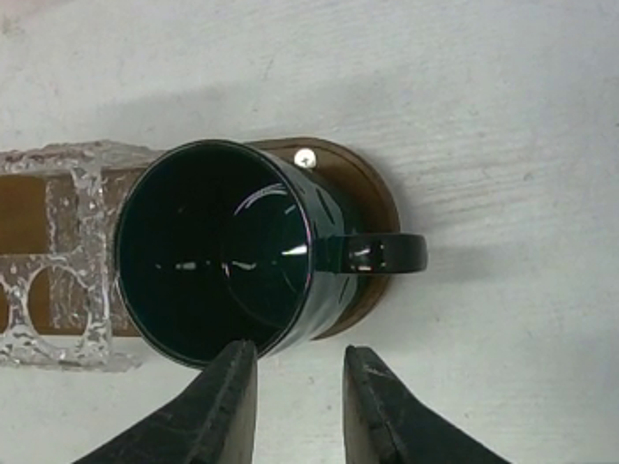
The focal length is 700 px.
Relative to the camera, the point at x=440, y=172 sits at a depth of 0.347 m.
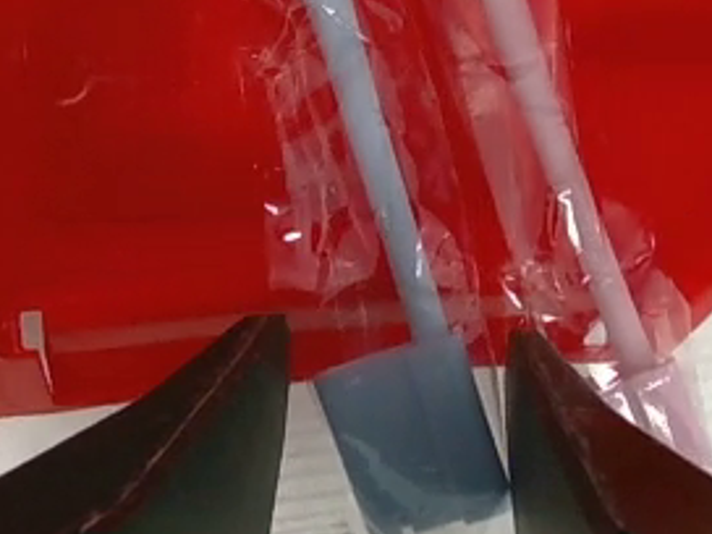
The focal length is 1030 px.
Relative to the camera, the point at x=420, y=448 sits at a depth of 0.142 m.
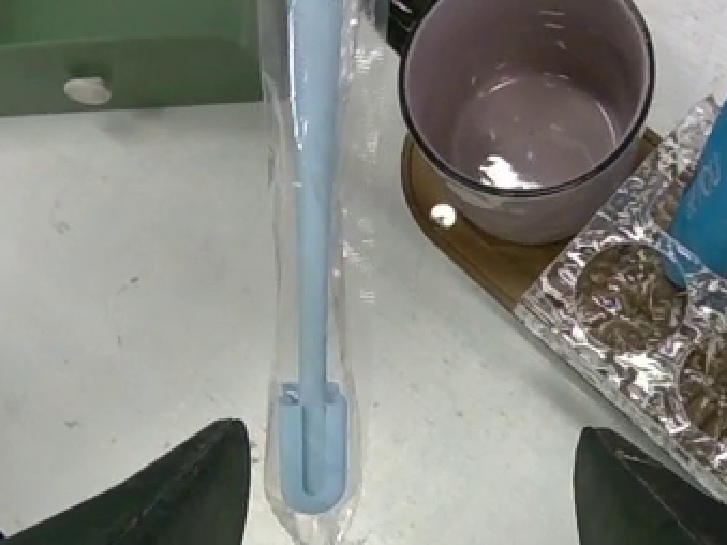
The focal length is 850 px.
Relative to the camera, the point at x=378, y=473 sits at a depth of 0.391 m.
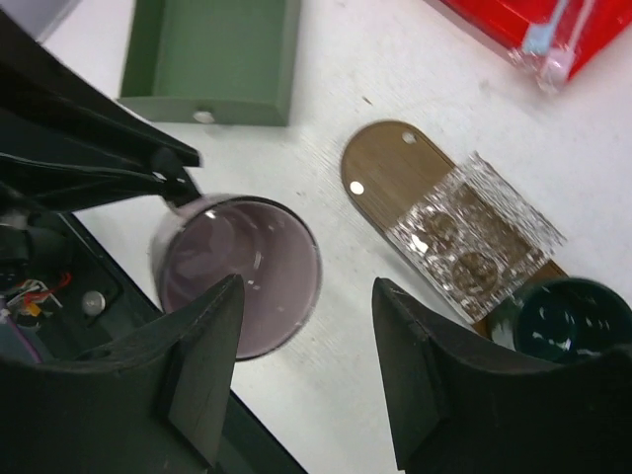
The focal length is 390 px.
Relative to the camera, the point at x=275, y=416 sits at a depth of 0.431 m.
